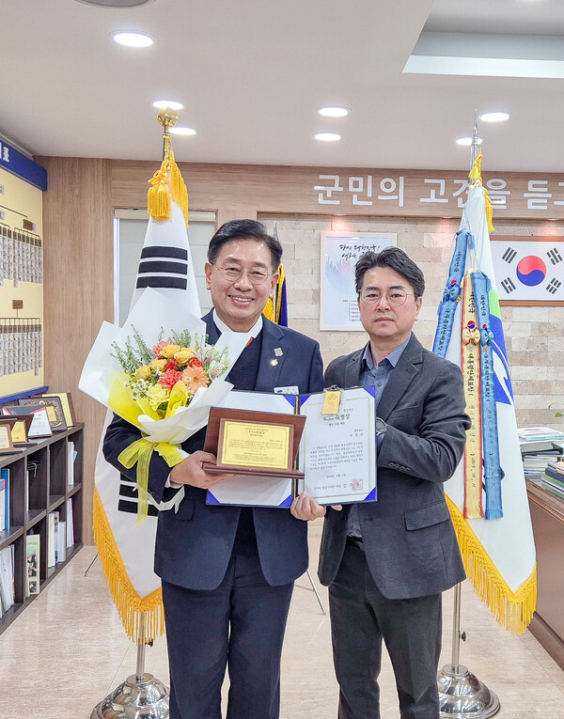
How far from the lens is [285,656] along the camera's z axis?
10.4 ft

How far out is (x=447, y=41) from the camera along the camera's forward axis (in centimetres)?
311

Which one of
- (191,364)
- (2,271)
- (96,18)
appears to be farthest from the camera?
(2,271)

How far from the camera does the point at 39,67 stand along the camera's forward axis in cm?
293

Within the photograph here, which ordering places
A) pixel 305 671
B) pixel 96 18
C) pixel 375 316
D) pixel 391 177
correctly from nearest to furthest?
pixel 375 316 < pixel 96 18 < pixel 305 671 < pixel 391 177

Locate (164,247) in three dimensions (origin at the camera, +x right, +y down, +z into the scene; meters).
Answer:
(-0.44, -0.42, 2.58)

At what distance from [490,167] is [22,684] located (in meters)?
4.23

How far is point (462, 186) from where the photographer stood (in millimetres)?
4938

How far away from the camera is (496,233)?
5062 millimetres

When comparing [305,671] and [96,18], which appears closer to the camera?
[96,18]

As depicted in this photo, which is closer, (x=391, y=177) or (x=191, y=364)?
(x=191, y=364)

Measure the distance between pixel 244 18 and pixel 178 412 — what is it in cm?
164

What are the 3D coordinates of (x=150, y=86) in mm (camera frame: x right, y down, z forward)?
(-614, -1277, 3178)

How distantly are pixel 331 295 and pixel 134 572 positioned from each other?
287 centimetres

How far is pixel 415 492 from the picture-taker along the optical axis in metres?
1.80

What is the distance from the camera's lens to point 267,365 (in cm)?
175

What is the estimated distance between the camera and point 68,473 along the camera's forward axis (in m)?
4.45

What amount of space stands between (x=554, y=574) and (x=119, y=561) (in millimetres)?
2017

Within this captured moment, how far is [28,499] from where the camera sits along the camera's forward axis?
13.0 ft

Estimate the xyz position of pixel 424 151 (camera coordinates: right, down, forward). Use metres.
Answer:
(0.91, -1.33, 4.36)

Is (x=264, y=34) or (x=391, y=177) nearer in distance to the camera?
(x=264, y=34)

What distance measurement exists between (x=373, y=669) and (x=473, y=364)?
121 cm

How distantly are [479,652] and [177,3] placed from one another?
9.99 feet
